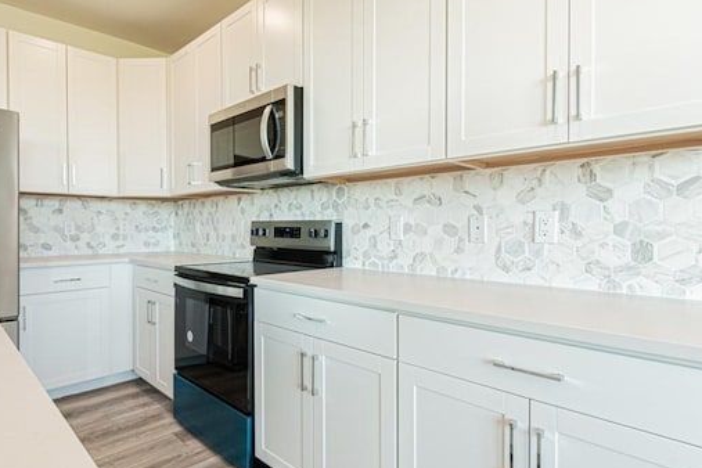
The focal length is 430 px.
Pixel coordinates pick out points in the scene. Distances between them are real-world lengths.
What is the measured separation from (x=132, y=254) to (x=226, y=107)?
5.19 ft

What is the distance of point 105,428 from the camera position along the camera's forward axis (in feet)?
7.40

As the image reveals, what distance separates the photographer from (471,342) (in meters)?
1.19

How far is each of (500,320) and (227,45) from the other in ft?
7.19

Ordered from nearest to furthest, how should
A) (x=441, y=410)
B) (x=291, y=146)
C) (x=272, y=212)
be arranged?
(x=441, y=410) → (x=291, y=146) → (x=272, y=212)

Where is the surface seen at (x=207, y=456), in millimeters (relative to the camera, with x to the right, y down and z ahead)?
(-707, 1087, 2032)

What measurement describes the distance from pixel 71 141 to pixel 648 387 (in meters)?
3.26

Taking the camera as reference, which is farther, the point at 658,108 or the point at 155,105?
the point at 155,105

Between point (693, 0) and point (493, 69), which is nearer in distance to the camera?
point (693, 0)

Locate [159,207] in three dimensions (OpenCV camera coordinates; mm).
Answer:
(-1631, -231, 3530)

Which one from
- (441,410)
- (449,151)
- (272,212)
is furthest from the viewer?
(272,212)

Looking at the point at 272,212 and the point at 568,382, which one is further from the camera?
the point at 272,212

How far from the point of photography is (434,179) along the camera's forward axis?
6.24 feet

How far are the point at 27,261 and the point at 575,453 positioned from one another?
3.03m

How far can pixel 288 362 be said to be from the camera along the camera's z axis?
66.7 inches

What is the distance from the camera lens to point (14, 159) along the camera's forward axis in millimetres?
2241

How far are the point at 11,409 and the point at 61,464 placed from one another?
19cm

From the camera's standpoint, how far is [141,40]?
3.37 meters

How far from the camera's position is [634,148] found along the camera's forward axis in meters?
1.42

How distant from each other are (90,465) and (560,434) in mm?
1006

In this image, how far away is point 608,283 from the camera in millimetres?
1491

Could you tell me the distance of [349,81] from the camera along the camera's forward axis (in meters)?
1.85

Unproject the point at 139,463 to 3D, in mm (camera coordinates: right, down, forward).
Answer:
(-1007, 1087, 1942)
